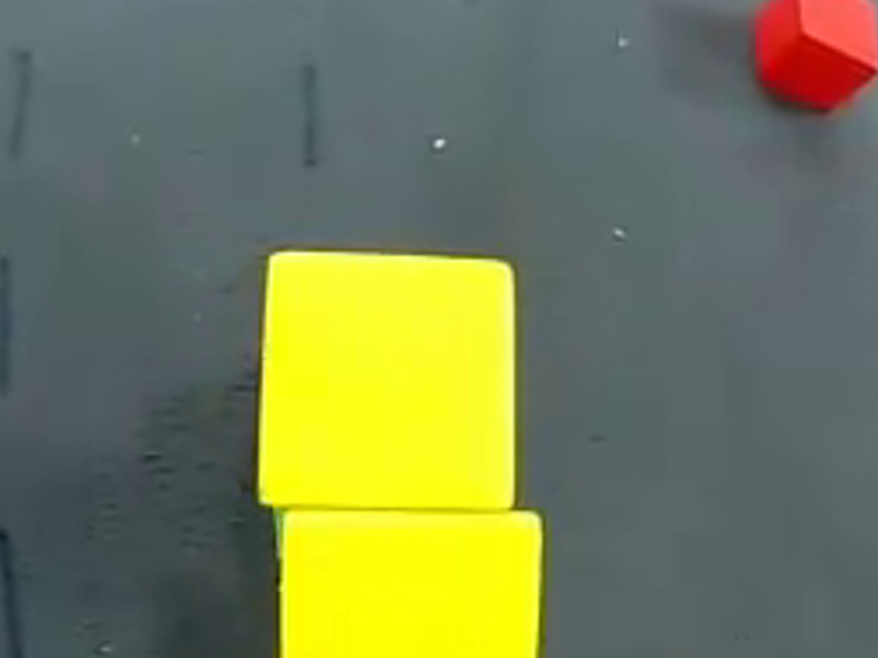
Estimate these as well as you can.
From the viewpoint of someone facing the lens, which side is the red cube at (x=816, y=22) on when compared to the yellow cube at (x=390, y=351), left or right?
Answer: Left.
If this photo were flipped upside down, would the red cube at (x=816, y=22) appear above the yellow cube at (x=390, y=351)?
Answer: No.
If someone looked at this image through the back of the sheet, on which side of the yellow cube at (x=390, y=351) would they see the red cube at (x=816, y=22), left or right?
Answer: Left.
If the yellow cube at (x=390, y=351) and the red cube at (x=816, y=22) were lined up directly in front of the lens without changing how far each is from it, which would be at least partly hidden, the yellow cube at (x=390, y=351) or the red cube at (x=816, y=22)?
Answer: The red cube.
